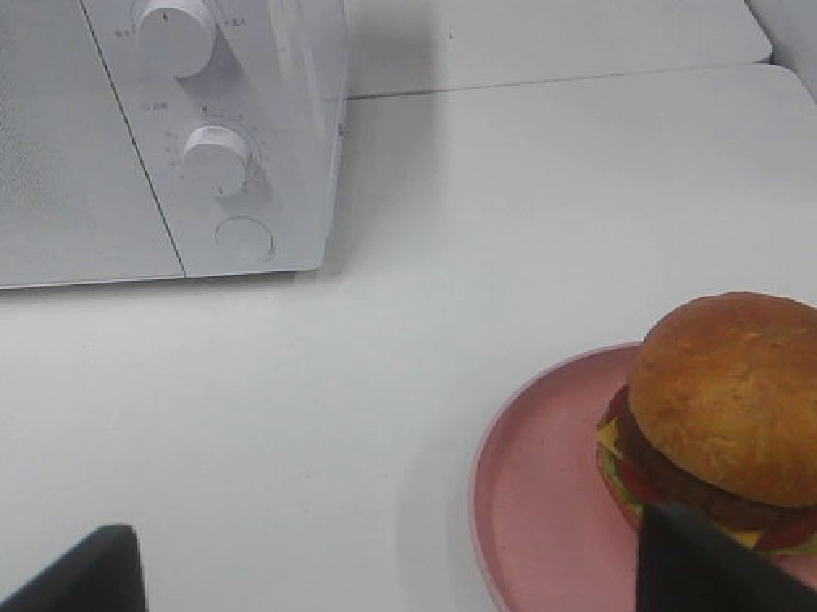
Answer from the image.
Q: lateral offset of the burger seen at column 753, row 423 from the end effector's fingertips. Use inches. A rough figure will do.
Answer: 6 in right to line up with the burger seen at column 753, row 423.
How far should the hand move laterally to line up with the round pink plate seen at column 548, row 535, in inches? A rough figure will do.
Answer: Probably 3 in right.
